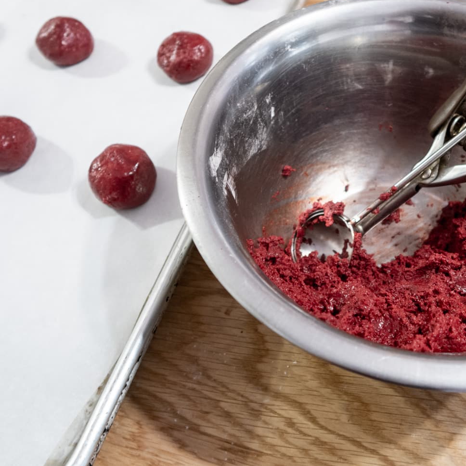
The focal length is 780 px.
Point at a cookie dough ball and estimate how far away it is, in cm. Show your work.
Pixel: (122, 176)
Edge pixels: (89, 169), (154, 183)
Size in pixels = sqrt((154 - 89)^2 + (183 - 169)^2) = 66 px
True size: about 4.1 cm
Depth = focal length * true size / size in pixels = 780 * 4.1 / 66 = 48.5 cm
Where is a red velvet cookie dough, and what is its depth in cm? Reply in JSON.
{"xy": [438, 277], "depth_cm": 40.3}
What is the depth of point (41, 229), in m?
0.479
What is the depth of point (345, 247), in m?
0.450
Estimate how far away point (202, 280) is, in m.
0.453
